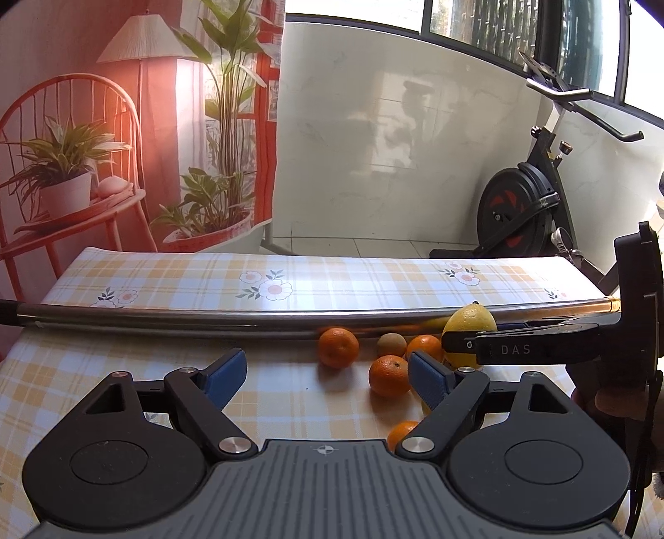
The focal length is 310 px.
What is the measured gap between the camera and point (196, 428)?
6.7 cm

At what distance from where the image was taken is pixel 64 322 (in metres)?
0.24

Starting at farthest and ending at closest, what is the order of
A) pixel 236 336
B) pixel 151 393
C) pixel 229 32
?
1. pixel 229 32
2. pixel 236 336
3. pixel 151 393

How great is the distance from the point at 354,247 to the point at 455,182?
600mm

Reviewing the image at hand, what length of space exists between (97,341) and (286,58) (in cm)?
116.6

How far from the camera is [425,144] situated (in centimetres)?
125.1

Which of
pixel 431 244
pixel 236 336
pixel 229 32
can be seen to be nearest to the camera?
pixel 236 336

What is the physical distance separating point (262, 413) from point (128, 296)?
0.22 metres

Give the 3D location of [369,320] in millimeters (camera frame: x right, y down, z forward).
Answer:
(40, 38, 288)

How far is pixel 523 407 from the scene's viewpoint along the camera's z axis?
0.07 metres

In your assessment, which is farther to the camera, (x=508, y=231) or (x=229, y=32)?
(x=508, y=231)

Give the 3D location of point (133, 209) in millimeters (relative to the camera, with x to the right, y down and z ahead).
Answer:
(-506, -185, 686)

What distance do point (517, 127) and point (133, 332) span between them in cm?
165.9

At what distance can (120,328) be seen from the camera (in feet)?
0.83

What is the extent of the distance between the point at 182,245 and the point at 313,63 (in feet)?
2.76

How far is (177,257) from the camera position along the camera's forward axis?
0.39 meters

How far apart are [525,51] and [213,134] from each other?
1.69 metres

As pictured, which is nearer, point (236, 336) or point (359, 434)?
point (359, 434)

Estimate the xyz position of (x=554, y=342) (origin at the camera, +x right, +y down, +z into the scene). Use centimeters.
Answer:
(13.7, 3.8, 14.7)

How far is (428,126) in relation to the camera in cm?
120.0

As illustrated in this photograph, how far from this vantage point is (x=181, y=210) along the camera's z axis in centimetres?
82.3

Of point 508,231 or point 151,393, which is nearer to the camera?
point 151,393

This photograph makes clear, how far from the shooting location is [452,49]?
98.6cm
